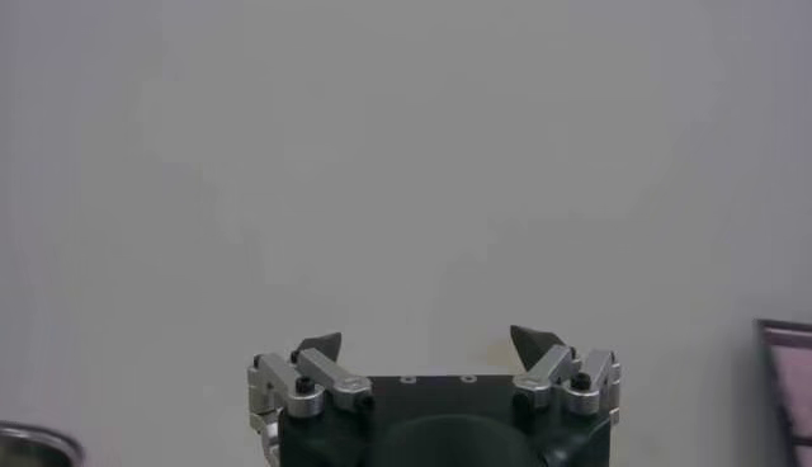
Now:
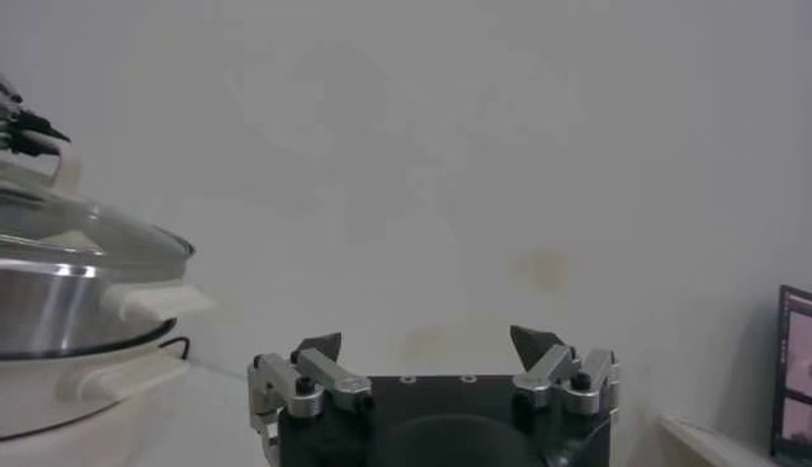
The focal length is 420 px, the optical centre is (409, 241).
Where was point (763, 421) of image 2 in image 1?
out of view
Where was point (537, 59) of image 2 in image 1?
[452, 141]
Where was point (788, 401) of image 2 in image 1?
[799, 448]
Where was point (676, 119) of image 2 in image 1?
[604, 174]
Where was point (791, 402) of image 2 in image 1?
[802, 449]
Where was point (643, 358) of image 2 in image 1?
[637, 429]
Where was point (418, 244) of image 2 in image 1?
[367, 356]
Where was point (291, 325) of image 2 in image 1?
out of view
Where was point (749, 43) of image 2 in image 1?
[651, 91]
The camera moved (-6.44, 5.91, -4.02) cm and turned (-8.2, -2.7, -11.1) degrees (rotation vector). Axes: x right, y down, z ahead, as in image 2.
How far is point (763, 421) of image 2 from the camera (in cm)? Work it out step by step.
In image 1: out of view, so can't triangulate
Depth by eye ≈ 64.3 cm
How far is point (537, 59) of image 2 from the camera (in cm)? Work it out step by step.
In image 1: (452, 141)
Lens distortion: small
Without the rotation = (452, 141) rotated by (8.2, 2.7, 11.1) degrees = (500, 87)
Shift in x = 500 - 537 = -37 px
Pixels from centre = 500 - 409 = 91 px
Depth = (focal length × move right - pixels from centre × move ahead) / shift = (420 × (-6.44) - 91 × (-4.02)) / (-37) = (-2704.8 - (-365.82)) / (-37) = -2338.98 / (-37) = 63.2 cm
